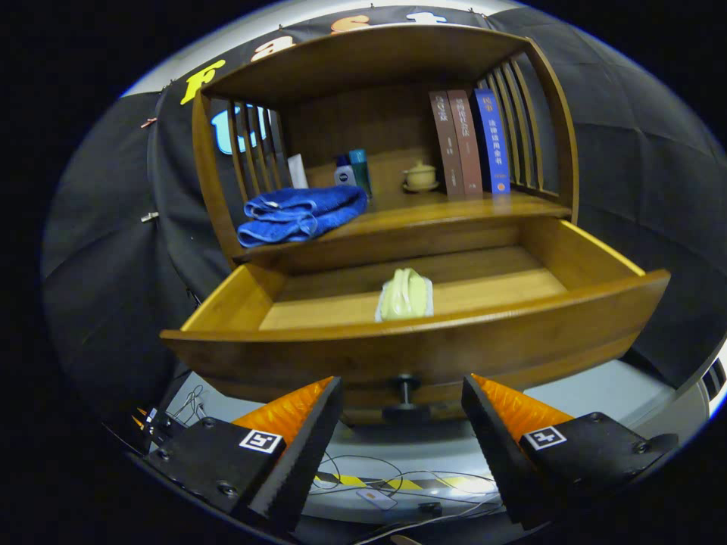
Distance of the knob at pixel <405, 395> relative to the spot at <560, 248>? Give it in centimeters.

32.2 centimeters

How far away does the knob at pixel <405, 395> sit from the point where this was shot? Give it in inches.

5.8 inches

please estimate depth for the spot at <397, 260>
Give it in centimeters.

48.1 centimeters

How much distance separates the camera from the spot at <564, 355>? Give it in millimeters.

134 millimeters

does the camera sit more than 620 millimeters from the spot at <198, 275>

Yes

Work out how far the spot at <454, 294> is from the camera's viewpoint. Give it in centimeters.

34.6 centimeters

